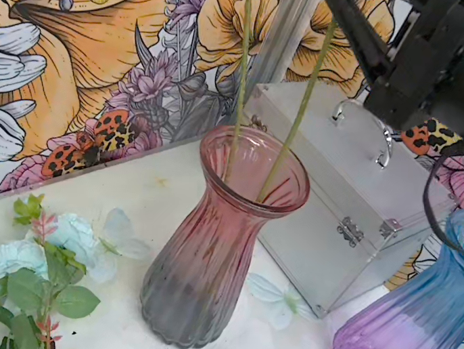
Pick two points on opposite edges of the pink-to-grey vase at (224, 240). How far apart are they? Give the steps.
Physical size ≈ 22.3 cm
Endpoints: (181, 346), (269, 135)
Size in pixels = √((269 - 181)² + (346 - 135)²) = 229 px
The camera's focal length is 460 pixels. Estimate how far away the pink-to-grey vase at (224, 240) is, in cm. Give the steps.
Depth = focal length · physical size / size in pixels = 460 · 22.3 / 229 = 44.8 cm
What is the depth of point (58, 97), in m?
0.54
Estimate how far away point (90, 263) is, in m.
0.50
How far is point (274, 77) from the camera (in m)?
0.78
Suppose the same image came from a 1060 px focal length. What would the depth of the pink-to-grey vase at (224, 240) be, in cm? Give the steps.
Depth = focal length · physical size / size in pixels = 1060 · 22.3 / 229 = 103.2 cm
